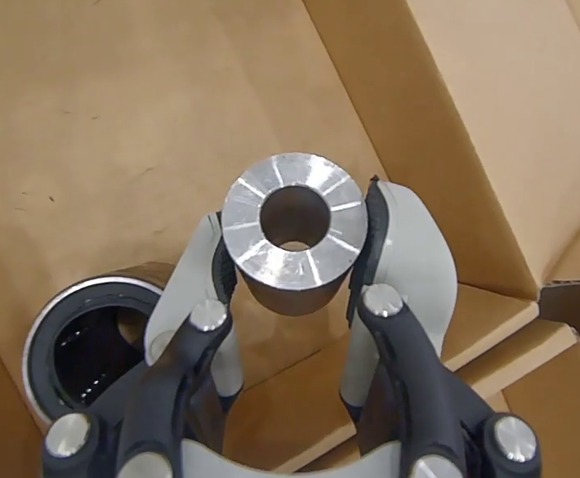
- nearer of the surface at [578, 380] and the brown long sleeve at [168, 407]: No brown long sleeve in this image.
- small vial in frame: NO.
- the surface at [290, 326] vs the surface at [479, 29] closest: The surface at [479, 29].
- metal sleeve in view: YES.
